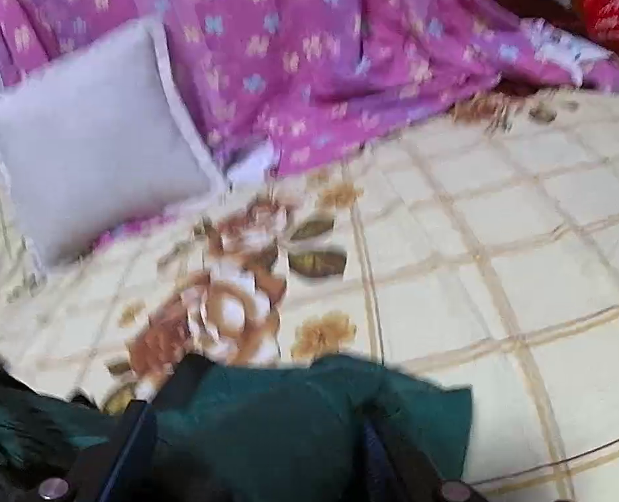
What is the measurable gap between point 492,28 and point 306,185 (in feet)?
1.666

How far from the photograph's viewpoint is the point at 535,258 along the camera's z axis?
30.5cm

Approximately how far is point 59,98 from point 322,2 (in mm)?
517

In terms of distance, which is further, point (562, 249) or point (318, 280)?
point (318, 280)

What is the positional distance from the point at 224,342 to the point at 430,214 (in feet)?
0.774

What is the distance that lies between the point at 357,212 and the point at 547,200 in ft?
0.673

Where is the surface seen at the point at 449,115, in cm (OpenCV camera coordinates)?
(23.8, -23.1, 63.0)

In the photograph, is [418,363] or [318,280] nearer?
[418,363]

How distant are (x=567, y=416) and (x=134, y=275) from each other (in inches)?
20.06

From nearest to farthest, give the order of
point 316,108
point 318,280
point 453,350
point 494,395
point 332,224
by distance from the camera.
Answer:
1. point 494,395
2. point 453,350
3. point 318,280
4. point 332,224
5. point 316,108

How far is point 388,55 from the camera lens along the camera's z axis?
2.316ft

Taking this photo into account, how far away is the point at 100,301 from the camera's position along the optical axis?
1.610 feet

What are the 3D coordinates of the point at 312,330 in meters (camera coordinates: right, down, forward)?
(0.003, 0.065, 0.330)

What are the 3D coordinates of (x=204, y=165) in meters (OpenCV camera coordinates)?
(-0.180, -0.154, 0.686)

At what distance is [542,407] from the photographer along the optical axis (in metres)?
0.211

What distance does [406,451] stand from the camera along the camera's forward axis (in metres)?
0.088

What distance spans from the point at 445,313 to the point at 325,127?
1.746 ft

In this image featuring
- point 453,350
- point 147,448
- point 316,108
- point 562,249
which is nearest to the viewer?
point 147,448

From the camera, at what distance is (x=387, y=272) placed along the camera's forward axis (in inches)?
13.89

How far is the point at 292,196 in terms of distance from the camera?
20.43 inches

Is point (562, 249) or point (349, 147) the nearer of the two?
point (562, 249)

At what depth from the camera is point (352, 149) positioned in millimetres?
657

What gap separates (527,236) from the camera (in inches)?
12.86
